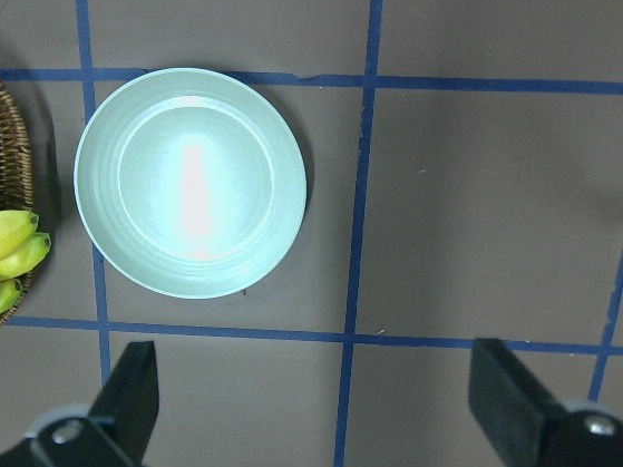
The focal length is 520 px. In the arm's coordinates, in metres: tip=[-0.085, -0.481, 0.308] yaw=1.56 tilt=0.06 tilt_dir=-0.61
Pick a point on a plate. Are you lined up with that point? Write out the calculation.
Plate: pixel (191, 175)
Going straight down, the gripper lands at: (308, 177)
Gap right in the picture ≈ -0.102 m
Gap up in the picture ≈ 0.004 m
Picture right, in the arm's axes = (cos(yaw), sin(yaw)) = (cos(1.56), sin(1.56)) = (0.011, 1.000)
Picture up, in the arm's axes = (-sin(yaw), cos(yaw)) = (-1.000, 0.011)
Move = gap right * picture right + gap up * picture up = -0.102 * (0.011, 1.000) + 0.004 * (-1.000, 0.011) = (-0.005, -0.102) m
New position = tip + move = (-0.085, -0.481) + (-0.005, -0.102) = (-0.090, -0.583) m
Length of the move = sqrt((-0.005)^2 + (-0.102)^2) = 0.102 m
Lined up (within 0.02 m)? 0.102 >= 0.02, so no
